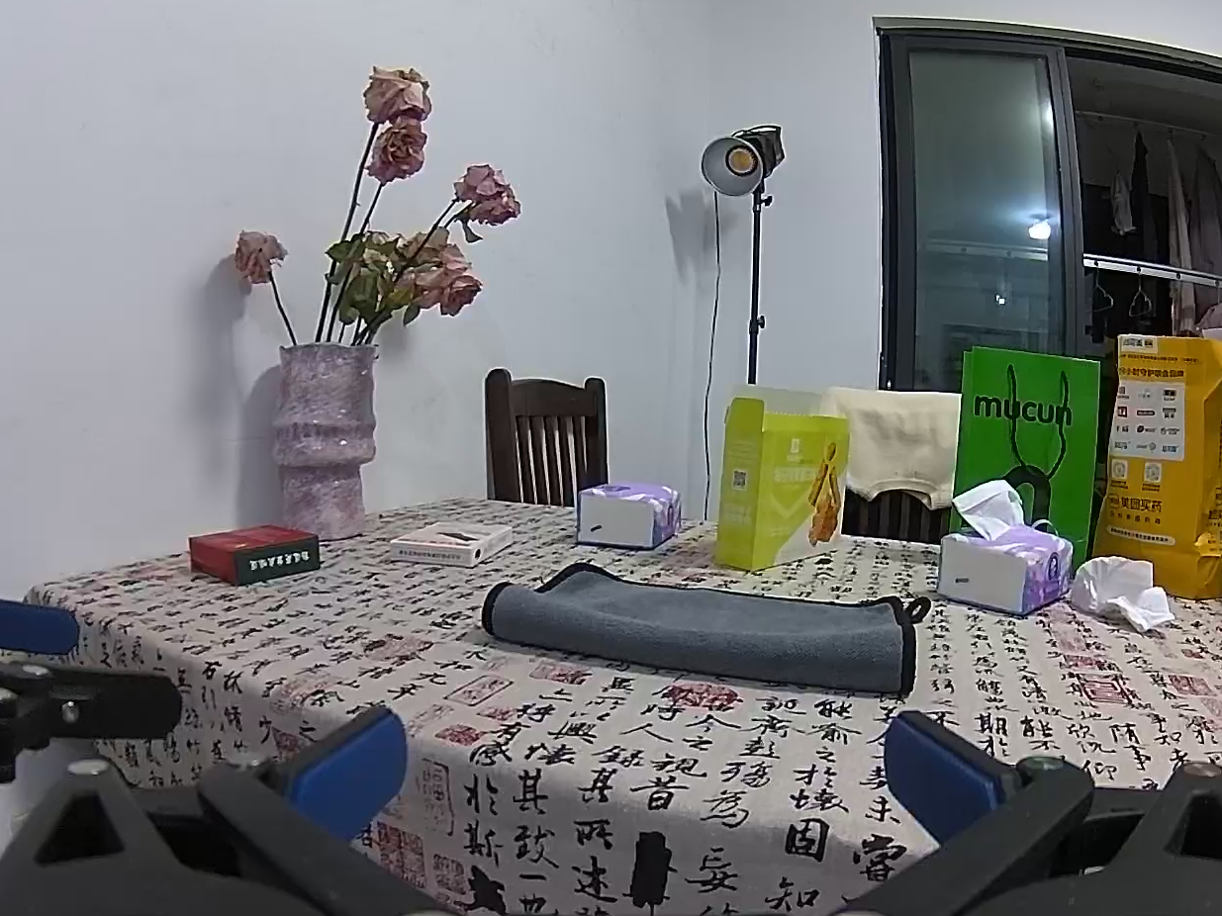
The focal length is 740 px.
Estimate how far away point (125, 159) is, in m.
0.579
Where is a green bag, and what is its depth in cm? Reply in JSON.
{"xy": [1028, 407], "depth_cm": 79.1}
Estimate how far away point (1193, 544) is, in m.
0.691
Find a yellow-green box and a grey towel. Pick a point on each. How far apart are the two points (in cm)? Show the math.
Yellow-green box: at (786, 456), depth: about 78.8 cm
Grey towel: at (583, 612), depth: about 49.5 cm
Gap across the image: about 23.8 cm
Depth gap = 78.8 - 49.5 = 29.3 cm
Distance = sqrt(gap across the image^2 + depth gap^2) = sqrt(23.8^2 + 29.3^2) = 37.7 cm
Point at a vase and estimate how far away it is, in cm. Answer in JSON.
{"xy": [325, 429], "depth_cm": 81.1}
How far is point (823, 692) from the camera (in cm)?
44.0
